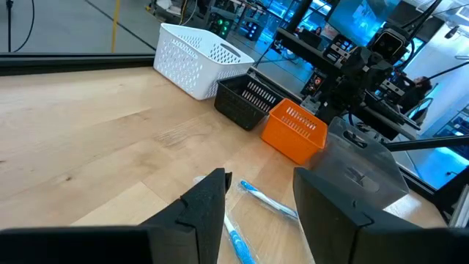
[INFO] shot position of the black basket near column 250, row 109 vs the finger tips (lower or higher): Higher
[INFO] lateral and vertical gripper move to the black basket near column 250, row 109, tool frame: Right: 0.01m, down: 0.05m
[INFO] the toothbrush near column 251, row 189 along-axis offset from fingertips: 0.17m
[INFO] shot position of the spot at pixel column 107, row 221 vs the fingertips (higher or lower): Lower
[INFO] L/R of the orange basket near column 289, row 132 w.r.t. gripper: Right
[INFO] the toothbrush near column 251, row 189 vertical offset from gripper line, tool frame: Down: 0.12m
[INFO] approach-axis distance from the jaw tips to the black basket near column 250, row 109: 0.31m
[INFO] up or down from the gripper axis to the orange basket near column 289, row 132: Down
